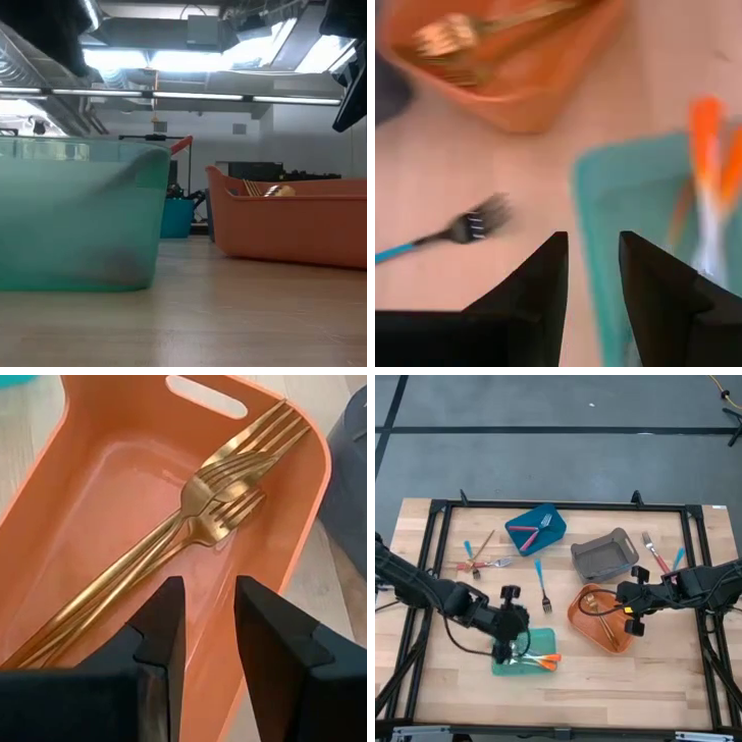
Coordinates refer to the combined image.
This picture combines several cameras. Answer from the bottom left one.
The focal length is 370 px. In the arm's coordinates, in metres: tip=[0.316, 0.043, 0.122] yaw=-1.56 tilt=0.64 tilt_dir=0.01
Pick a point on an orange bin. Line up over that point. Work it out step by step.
Orange bin: at (94, 402)
Going straight down, the gripper lands at: (188, 623)
Error right in the picture: about -0.057 m
Error up in the picture: about 0.125 m
Picture right, in the arm's axes = (cos(yaw), sin(yaw)) = (cos(-1.56), sin(-1.56)) = (0.011, -1.000)
Picture up, in the arm's axes = (-sin(yaw), cos(yaw)) = (1.000, 0.011)
Move = error right * picture right + error up * picture up = -0.057 * (0.011, -1.000) + 0.125 * (1.000, 0.011) = (0.124, 0.058) m
Goal = tip + move = (0.316, 0.043) + (0.124, 0.058) = (0.440, 0.101) m
Length of the move = sqrt(0.124^2 + 0.058^2) = 0.137 m
Lined up to begin with (within 0.02 m)? 0.137 >= 0.02, so no
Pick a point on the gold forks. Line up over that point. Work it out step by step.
Gold forks: at (207, 495)
Going straight down, the gripper lands at: (188, 623)
Error right in the picture: about 0.008 m
Error up in the picture: about 0.061 m
Picture right, in the arm's axes = (cos(yaw), sin(yaw)) = (cos(-1.56), sin(-1.56)) = (0.011, -1.000)
Picture up, in the arm's axes = (-sin(yaw), cos(yaw)) = (1.000, 0.011)
Move = error right * picture right + error up * picture up = 0.008 * (0.011, -1.000) + 0.061 * (1.000, 0.011) = (0.061, -0.007) m
Goal = tip + move = (0.316, 0.043) + (0.061, -0.007) = (0.377, 0.036) m
Length of the move = sqrt(0.061^2 + (-0.007)^2) = 0.061 m
Lined up to begin with (within 0.02 m)? 0.061 >= 0.02, so no
